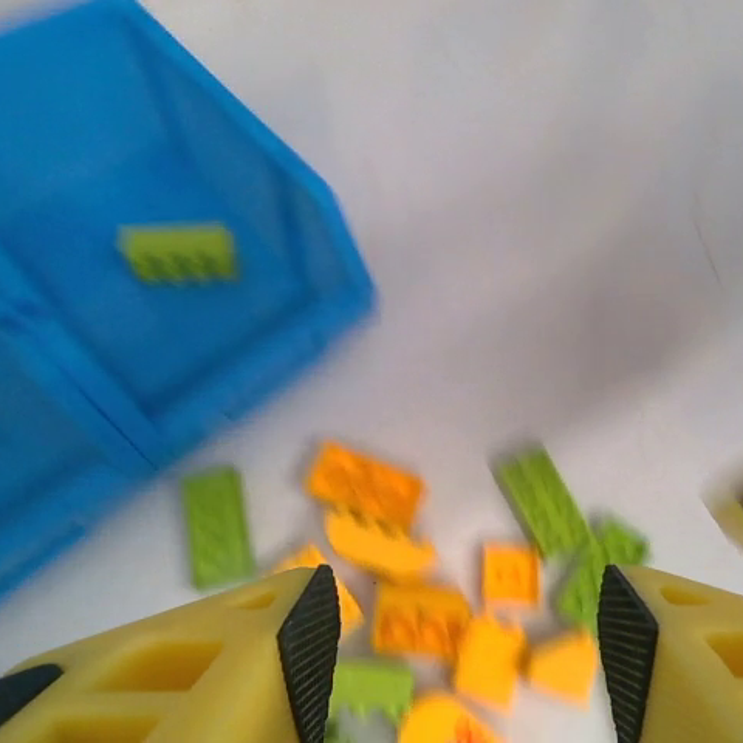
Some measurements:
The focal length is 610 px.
Would the left-right distance between the orange lego near (349, 479) and the lime green brick near (183, 254) start shrinking if the orange lego near (349, 479) rolled toward the right of the picture?
no
For an observer opposite the camera and looking at it, does the orange lego near (349, 479) appear to the right of the small green lego near (214, 491)?
no
If this photo were flipped vertically, which side would the small green lego near (214, 491) be on, right or left?
left
If this image loads line by line from the bottom up, which of the orange lego near (349, 479) or the lime green brick near (183, 254) appears on screen first?
the orange lego
